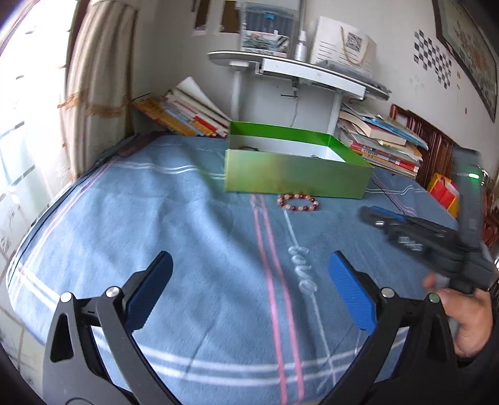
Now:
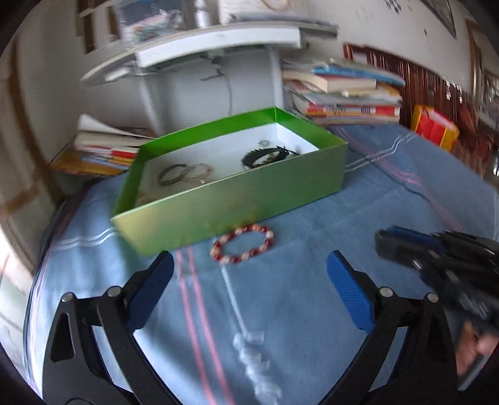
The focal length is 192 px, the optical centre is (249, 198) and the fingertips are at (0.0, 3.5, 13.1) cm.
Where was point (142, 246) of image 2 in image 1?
[227, 181]
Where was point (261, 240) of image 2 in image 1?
[311, 204]
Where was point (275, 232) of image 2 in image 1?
[319, 204]
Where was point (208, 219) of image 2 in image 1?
[277, 182]
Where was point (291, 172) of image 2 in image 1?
[335, 171]
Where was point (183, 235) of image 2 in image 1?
[258, 185]
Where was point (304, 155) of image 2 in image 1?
[349, 164]
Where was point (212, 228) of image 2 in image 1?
[278, 189]
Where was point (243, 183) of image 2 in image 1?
[306, 165]
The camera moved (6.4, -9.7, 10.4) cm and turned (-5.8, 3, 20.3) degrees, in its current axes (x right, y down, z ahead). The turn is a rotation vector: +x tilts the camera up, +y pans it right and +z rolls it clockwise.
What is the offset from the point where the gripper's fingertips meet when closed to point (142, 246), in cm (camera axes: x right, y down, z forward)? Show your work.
Same point in image 1: (227, 181)
Lens distortion: too large to triangulate
Depth by eye ~ 18.8 cm
Right of the camera ~ -12.2 cm
Down from the camera ~ 5.5 cm
From the fingertips = (right, down, depth) - fingertips = (-12.2, 5.5, 18.8) - (0.0, 3.5, 13.1) = (-12.2, 2.0, 5.7) cm
Would closing now pinch that exact spot? no
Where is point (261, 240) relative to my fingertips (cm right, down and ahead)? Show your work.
Same point in image 1: (311, 204)
Lens distortion: small
Corrected for the turn = (311, 204) rotated by (5.8, -3, -20.3) degrees = (296, 165)
Disparity in y = 165 - 240 = -75 px
Pixels from centre = 165 - 198 = -33 px
Depth = (focal length * move down - pixels from centre * move ahead) / disparity = (192 * (-9.7) - (-33) * 10.4) / (-75) = (-1862.4 - (-343.2)) / (-75) = -1519.2 / (-75) = 20.3 cm
Right of the camera ~ 1.3 cm
Down from the camera ~ 4.6 cm
From the fingertips = (right, down, depth) - fingertips = (1.3, 4.6, 20.3) - (0.0, 3.5, 13.1) = (1.3, 1.1, 7.2) cm
Would closing now pinch that exact spot? no
